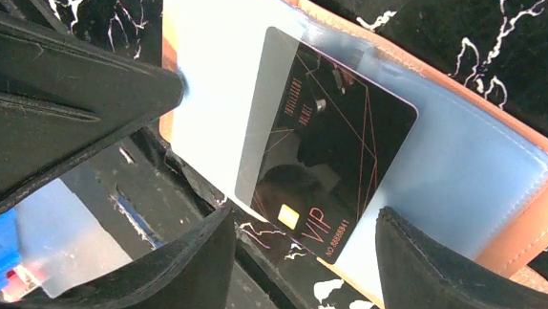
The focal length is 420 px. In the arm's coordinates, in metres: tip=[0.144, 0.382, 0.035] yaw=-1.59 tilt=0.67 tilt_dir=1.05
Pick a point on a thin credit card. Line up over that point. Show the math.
Thin credit card: pixel (330, 123)
Going straight down, the gripper lands at: (318, 201)
Error right in the image ≈ 0.005 m
Error up in the image ≈ 0.034 m
Image right, in the arm's axes = (cos(yaw), sin(yaw)) = (cos(-1.59), sin(-1.59)) = (-0.019, -1.000)
Image up, in the arm's axes = (-sin(yaw), cos(yaw)) = (1.000, -0.019)
Move = error right × image right + error up × image up = 0.005 × (-0.019, -1.000) + 0.034 × (1.000, -0.019) = (0.034, -0.006) m
New position = tip + move = (0.144, 0.382) + (0.034, -0.006) = (0.178, 0.376) m
Length of the move = √(0.034² + (-0.006)²) = 0.035 m
Lined up already (within 0.02 m)? 0.035 ≥ 0.02, so no
